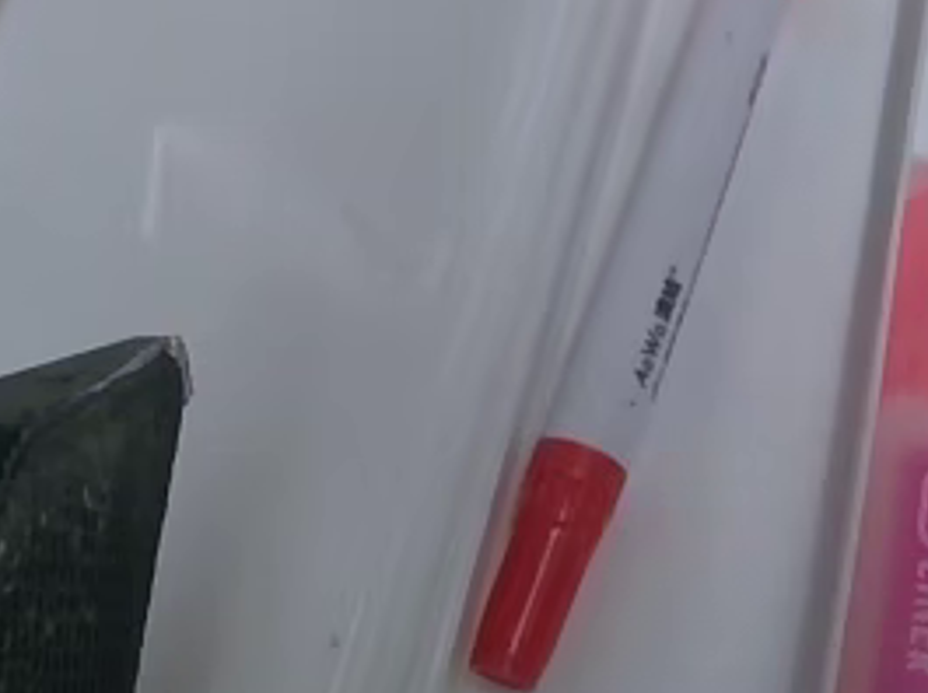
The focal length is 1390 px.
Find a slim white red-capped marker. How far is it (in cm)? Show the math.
Location: (583, 463)
Edge pixels: (598, 293), (680, 323)
Apparent size = sqrt((680 - 598)**2 + (323 - 293)**2) = 87 px
Physical size ~ 1.3 cm
Depth = focal length * physical size / apparent size = 1390 * 1.3 / 87 = 20.8 cm
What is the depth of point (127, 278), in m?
0.162
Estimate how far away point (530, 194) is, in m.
0.214
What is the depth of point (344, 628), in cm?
18.2
